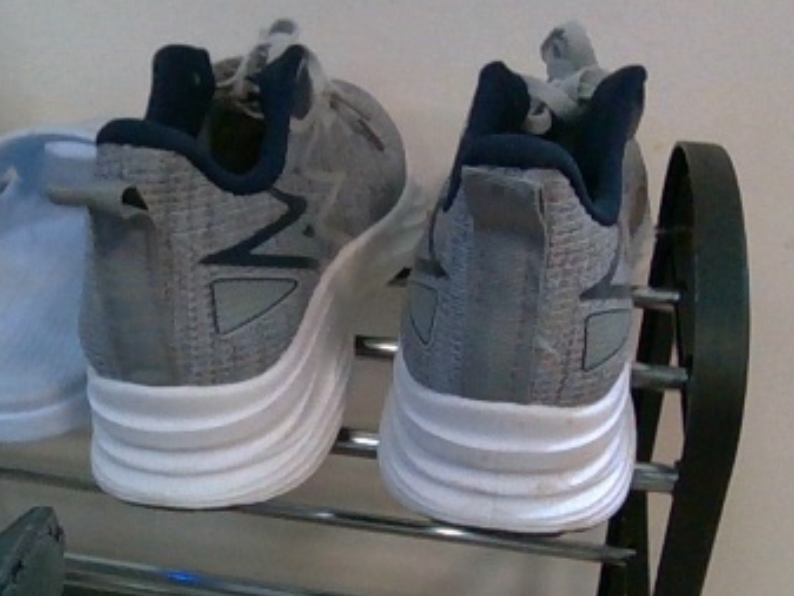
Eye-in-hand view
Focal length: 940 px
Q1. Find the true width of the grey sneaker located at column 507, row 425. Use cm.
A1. About 6.6 cm, judging by the image.

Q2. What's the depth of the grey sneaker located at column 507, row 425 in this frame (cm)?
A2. The depth is 28.3 cm.

